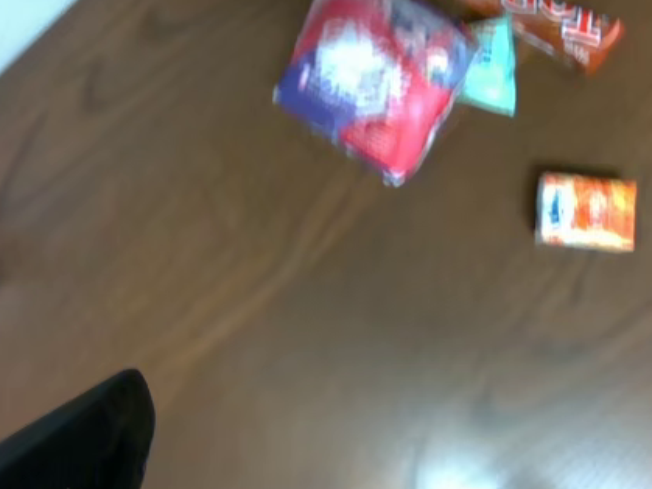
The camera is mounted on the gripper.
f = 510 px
- range to the orange packet near (574, 33) from gripper tips: 39.8 centimetres
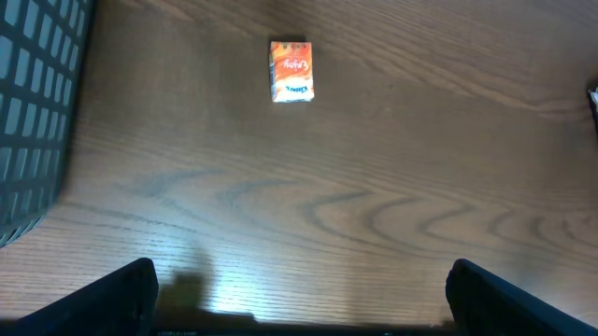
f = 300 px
- range to the orange packet from gripper tips: 33.2 centimetres
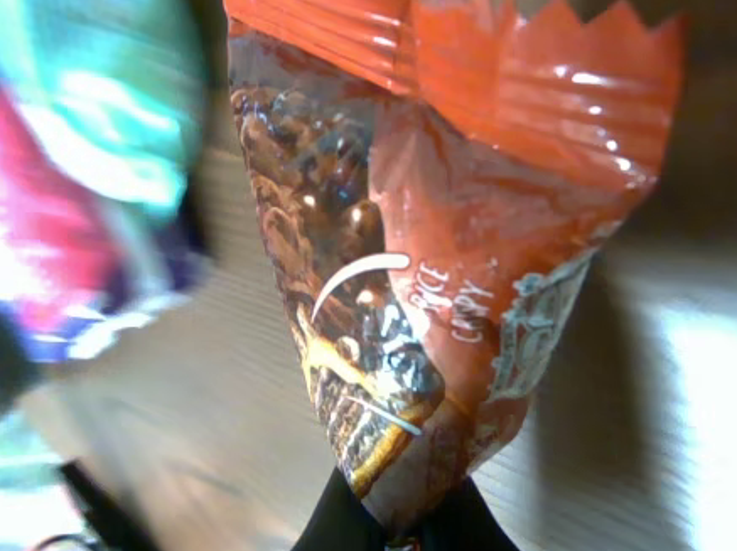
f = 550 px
- range to the red wrapper from gripper tips: 6.0 centimetres
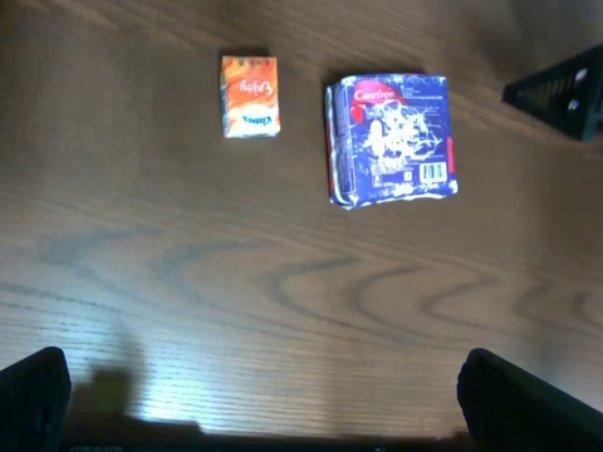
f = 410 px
- range to the purple packet near (390, 138) from gripper tips: 35.0 centimetres
